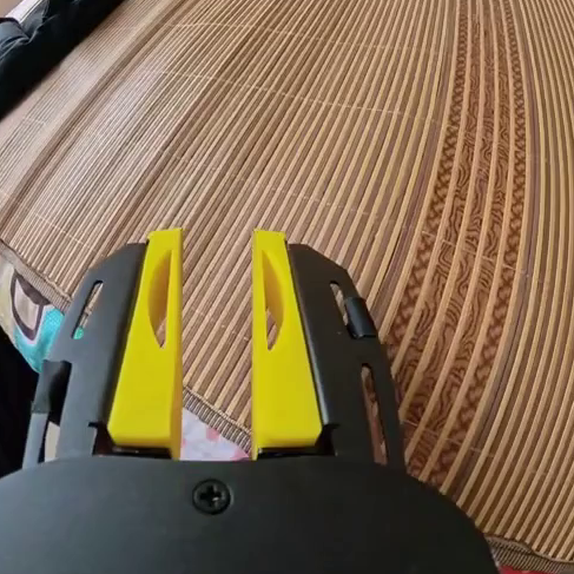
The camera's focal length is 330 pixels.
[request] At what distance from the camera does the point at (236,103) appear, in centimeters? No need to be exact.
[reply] approximately 24 centimeters
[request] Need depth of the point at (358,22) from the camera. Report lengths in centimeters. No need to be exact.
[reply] approximately 26 centimeters
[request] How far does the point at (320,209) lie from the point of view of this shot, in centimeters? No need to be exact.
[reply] approximately 20 centimeters
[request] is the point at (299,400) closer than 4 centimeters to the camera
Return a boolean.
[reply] false
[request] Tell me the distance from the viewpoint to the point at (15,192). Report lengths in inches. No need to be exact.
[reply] approximately 10 inches
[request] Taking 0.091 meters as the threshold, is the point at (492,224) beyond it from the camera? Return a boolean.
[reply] true
